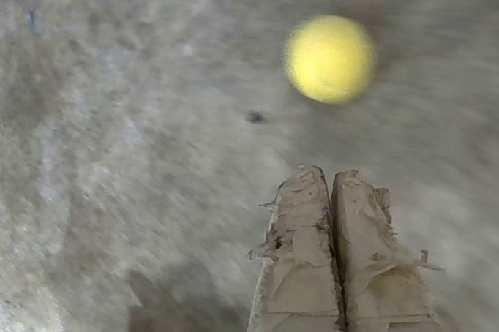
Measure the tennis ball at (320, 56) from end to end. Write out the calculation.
Physical size ≈ 7.0 cm
Edges: (286, 48), (373, 70)
Apparent size = √((373 − 286)² + (70 − 48)²) = 90 px
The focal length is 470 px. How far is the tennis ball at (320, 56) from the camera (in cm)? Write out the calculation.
Distance = focal length × physical size / apparent size = 470 × 7.0 / 90 = 36.6 cm
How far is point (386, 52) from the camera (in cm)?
39.0
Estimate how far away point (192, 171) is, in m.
0.495
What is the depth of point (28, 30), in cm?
48.3
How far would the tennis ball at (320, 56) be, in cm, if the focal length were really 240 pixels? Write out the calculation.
Distance = focal length × physical size / apparent size = 240 × 7.0 / 90 = 18.7 cm
